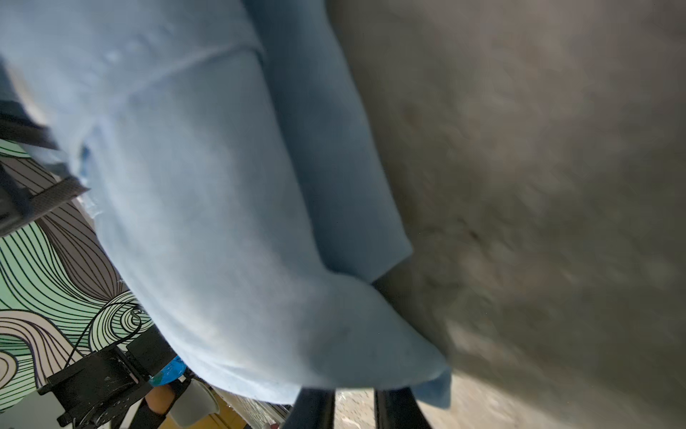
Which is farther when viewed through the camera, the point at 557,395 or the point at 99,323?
the point at 99,323

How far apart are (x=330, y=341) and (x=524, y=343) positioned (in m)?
0.05

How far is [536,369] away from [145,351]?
0.51 meters

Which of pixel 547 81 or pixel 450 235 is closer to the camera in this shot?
pixel 547 81

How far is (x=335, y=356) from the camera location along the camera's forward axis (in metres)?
0.06

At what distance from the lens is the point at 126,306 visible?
620 mm

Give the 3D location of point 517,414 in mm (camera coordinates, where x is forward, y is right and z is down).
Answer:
(77, 53, 61)

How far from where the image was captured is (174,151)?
0.04m

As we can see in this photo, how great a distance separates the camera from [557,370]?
0.202 ft

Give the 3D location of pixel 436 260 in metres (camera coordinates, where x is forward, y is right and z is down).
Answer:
(0.065, 0.023, 0.012)

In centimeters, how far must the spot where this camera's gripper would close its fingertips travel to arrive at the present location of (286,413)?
26.2

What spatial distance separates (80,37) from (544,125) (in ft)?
0.26

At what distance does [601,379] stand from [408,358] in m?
0.04

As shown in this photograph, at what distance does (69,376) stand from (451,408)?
47.9 cm

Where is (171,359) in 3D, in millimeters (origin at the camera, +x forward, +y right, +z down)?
(391, -295, 225)

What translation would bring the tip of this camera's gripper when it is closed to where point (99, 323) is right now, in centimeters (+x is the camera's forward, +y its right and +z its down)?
(49.3, -61.7, 20.6)

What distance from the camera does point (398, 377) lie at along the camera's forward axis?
68 mm

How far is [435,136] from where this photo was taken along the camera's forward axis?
4.9 centimetres

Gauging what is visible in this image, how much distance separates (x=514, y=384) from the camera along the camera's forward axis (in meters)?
0.07

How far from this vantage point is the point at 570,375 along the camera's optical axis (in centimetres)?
6.0

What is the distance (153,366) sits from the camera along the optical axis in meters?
0.37

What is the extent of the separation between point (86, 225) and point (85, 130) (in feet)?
2.29

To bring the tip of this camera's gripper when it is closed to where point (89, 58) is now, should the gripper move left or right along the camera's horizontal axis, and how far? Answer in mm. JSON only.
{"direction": "left", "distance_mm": 45}

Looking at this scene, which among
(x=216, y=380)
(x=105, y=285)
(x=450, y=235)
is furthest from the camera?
(x=105, y=285)

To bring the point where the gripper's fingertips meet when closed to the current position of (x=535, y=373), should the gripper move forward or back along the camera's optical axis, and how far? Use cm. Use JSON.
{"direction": "back", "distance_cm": 2.9}

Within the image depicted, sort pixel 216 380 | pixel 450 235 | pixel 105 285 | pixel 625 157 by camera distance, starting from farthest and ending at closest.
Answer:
pixel 105 285 > pixel 216 380 > pixel 450 235 > pixel 625 157

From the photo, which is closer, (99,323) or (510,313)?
(510,313)
